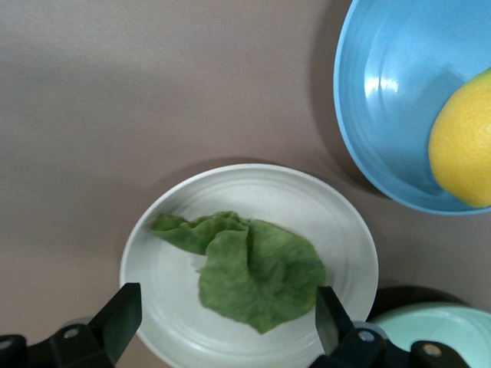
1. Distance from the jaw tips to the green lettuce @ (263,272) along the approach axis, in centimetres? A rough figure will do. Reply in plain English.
The forward distance from the fingertips along the tool axis to the green lettuce @ (263,272) is 7cm.
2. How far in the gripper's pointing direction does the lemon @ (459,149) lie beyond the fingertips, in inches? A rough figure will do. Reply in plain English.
Measured along the approach axis, the fingertips are short of the lemon @ (459,149) by 1in.
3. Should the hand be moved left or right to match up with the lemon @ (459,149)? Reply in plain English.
To center on the lemon @ (459,149), the arm must translate right.
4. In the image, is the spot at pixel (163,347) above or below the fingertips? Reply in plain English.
In the image, the spot at pixel (163,347) is below the fingertips.
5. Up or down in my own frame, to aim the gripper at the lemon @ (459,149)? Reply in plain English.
To aim directly at the lemon @ (459,149), the end effector must shift, in its own frame, up.
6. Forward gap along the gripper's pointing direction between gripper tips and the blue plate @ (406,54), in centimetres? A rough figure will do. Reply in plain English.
Ignoring sideways offset, the blue plate @ (406,54) is ahead of the fingertips along the tool axis by 5cm.
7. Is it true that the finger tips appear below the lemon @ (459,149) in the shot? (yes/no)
Yes.
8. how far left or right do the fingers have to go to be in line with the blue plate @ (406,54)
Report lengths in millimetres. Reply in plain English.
Lining my fingers up with the blue plate @ (406,54) takes a sideways move of 119mm to the right.
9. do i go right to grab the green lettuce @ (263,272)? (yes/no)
yes
